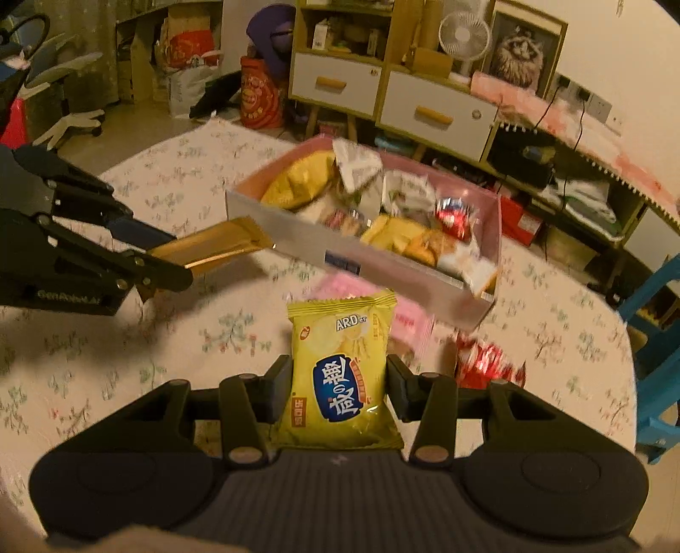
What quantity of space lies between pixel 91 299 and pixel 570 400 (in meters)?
0.354

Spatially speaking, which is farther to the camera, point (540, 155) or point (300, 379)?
point (540, 155)

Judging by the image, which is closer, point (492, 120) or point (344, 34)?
point (492, 120)

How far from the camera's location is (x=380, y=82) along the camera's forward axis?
2.888ft

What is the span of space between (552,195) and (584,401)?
82.3cm

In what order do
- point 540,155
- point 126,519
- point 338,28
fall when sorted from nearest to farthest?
point 126,519 < point 540,155 < point 338,28

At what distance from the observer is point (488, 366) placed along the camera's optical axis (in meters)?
0.188

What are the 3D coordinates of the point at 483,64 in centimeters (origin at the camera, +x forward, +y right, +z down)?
(83.3, 52.6, -80.9)

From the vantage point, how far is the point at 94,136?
125.8 cm

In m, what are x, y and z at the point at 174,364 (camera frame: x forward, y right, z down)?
(0.202, -0.117, 0.053)

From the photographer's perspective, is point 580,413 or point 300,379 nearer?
point 300,379

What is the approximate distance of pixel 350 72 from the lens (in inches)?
35.55

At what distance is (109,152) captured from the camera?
44.23 inches

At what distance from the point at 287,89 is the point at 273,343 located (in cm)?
132.1

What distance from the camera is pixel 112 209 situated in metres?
0.162

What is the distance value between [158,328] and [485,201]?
38.5cm

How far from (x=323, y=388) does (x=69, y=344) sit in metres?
0.226

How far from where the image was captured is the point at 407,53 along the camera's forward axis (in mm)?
822

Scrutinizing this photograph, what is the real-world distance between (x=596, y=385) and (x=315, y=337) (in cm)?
29.5

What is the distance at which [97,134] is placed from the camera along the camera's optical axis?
125.6 cm

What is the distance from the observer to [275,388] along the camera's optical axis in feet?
0.344

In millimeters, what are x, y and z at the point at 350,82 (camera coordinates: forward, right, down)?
(928, 44, -719)

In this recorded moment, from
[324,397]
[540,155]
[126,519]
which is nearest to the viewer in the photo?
[126,519]
